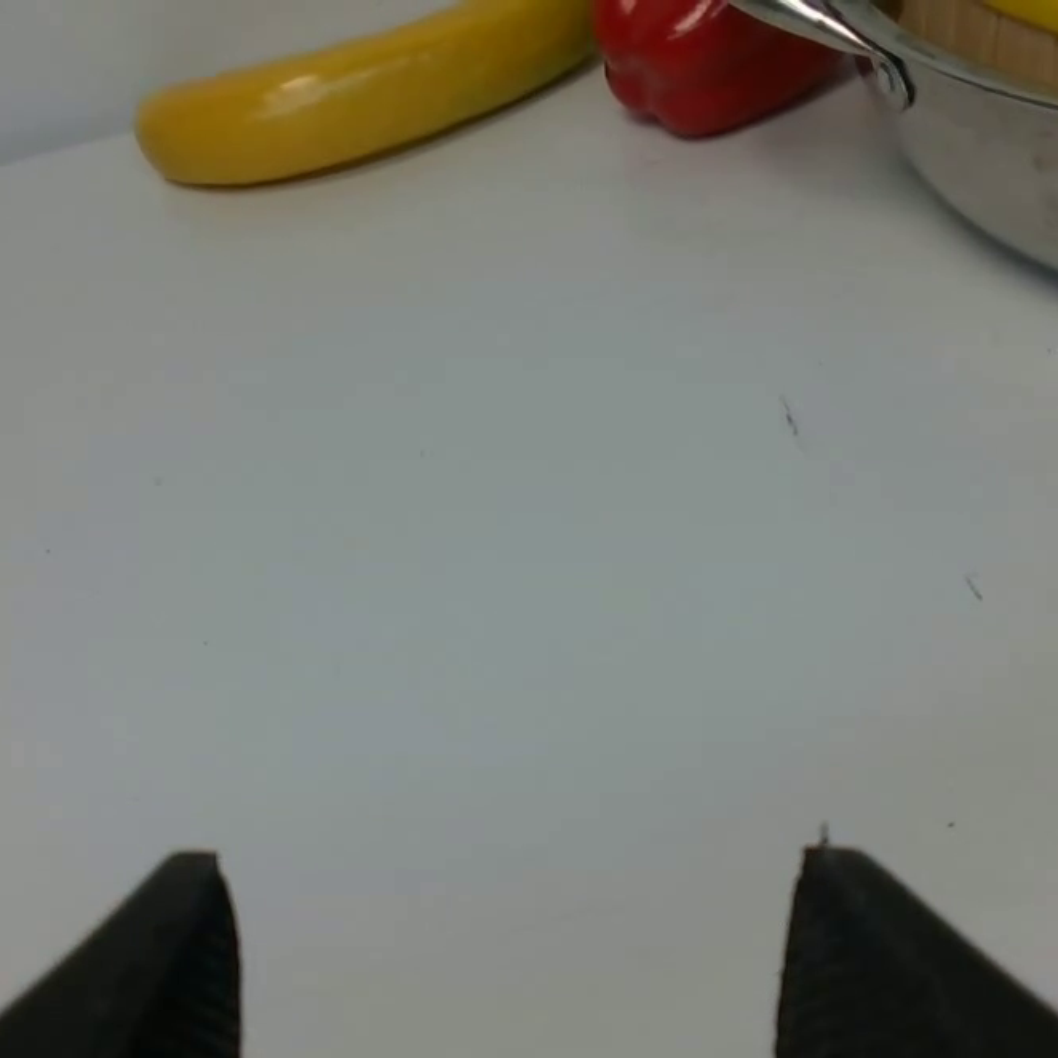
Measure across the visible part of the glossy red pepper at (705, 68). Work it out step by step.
True size: about 7.5 cm
Opposite edges: (604, 68), (836, 68)
Size in pixels = 836 - 604 = 232 px
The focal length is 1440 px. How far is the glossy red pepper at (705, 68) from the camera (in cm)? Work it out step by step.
Depth = focal length * true size / size in pixels = 1440 * 7.5 / 232 = 46.6 cm
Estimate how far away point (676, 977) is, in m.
0.261
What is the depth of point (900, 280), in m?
0.395
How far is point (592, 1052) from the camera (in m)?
0.253
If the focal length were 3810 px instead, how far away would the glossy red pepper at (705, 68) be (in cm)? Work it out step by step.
Depth = focal length * true size / size in pixels = 3810 * 7.5 / 232 = 123.2 cm
